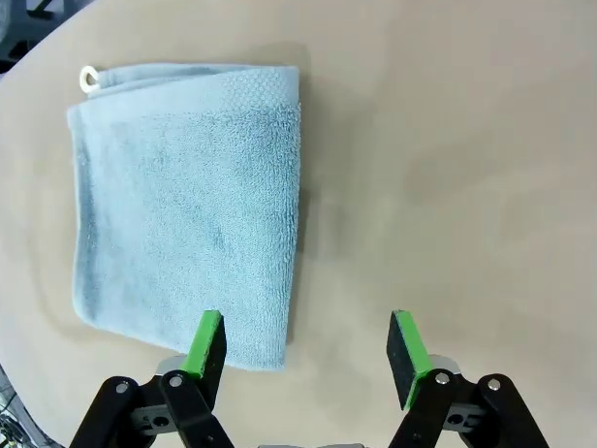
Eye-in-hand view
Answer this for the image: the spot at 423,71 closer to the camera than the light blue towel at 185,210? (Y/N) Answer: Y.
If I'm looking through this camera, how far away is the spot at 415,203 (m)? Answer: Approximately 0.180 m.
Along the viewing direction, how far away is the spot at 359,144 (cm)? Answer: Approximately 18.1 cm.
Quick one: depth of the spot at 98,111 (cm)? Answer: Approximately 21.6 cm.
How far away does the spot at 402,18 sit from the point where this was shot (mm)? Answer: Approximately 155 mm.
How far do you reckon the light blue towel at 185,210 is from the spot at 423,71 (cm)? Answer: Approximately 16.2 cm.
